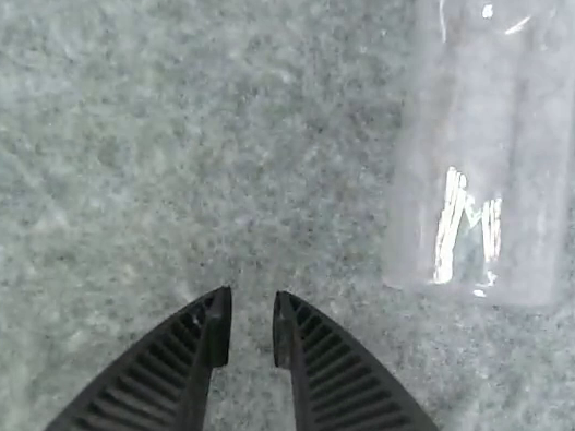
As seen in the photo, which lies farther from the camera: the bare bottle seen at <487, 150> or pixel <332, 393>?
The bare bottle seen at <487, 150> is deeper.
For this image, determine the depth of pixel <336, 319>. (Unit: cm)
Pixel <336, 319> sits about 13.9 cm away.
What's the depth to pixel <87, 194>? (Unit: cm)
Pixel <87, 194> sits about 12.6 cm away.
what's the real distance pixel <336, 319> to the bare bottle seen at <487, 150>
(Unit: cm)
Close to 7.0 cm.
